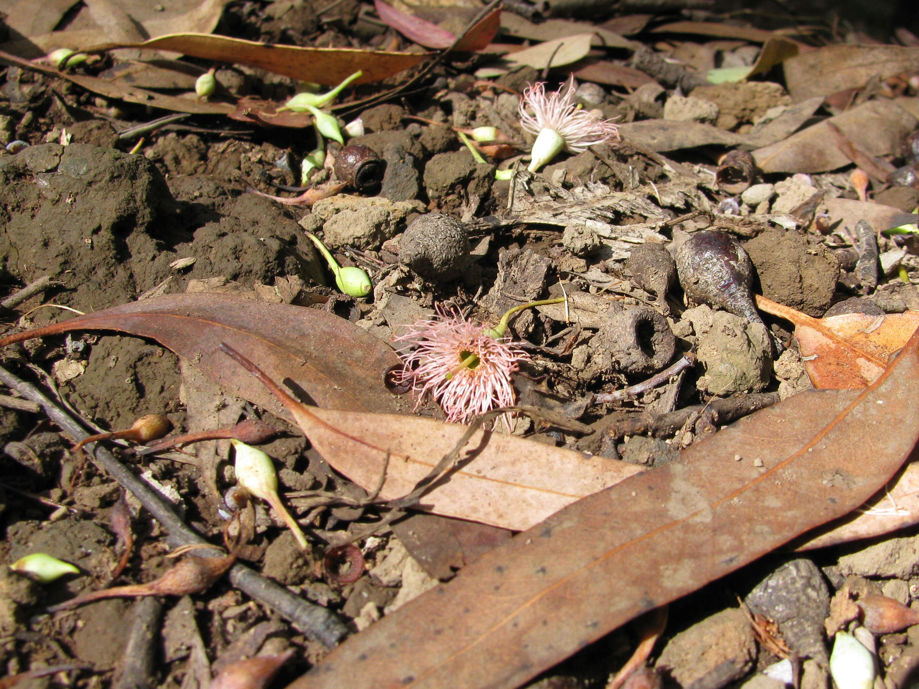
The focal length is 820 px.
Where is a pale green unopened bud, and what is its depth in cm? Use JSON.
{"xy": [264, 484], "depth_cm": 11.9}
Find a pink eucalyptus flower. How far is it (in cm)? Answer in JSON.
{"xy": [459, 365], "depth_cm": 13.8}
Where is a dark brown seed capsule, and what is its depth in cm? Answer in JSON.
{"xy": [718, 274], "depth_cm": 14.1}
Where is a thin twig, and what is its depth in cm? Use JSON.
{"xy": [647, 382], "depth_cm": 13.4}
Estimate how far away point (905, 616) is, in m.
0.11
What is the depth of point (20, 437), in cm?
12.3
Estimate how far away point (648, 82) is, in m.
0.20
